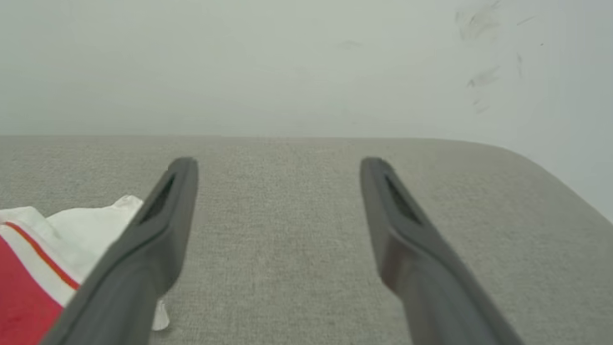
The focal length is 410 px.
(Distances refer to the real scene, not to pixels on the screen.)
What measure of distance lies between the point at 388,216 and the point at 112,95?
2.015ft

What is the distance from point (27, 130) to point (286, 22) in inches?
17.62

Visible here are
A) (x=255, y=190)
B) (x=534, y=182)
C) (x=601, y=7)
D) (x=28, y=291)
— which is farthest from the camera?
(x=601, y=7)

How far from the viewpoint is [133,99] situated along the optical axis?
60.5cm

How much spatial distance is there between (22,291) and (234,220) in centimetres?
15.0

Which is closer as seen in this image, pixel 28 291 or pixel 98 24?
pixel 28 291

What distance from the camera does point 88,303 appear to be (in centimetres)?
6.8

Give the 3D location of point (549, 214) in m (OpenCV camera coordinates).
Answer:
(0.218, 0.037, 0.381)

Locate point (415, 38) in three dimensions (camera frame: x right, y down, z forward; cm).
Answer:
(16.0, -19.8, 59.8)

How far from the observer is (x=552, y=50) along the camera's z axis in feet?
2.06

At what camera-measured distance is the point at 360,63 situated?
0.61 m

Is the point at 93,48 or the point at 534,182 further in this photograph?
the point at 93,48

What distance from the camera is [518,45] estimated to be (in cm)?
61.8

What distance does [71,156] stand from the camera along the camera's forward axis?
1.276ft

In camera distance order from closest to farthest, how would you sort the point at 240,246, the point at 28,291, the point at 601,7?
1. the point at 28,291
2. the point at 240,246
3. the point at 601,7

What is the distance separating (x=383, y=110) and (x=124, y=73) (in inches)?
15.99

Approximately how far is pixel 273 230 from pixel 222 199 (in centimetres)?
5.8

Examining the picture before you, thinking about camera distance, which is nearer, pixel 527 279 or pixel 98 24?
pixel 527 279

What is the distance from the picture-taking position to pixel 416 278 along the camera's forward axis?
0.255ft

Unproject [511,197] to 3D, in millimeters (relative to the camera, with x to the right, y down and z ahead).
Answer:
(192, 23, 397)

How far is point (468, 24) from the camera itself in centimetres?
59.5

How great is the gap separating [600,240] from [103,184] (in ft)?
1.39

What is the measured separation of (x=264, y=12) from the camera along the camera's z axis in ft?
1.83
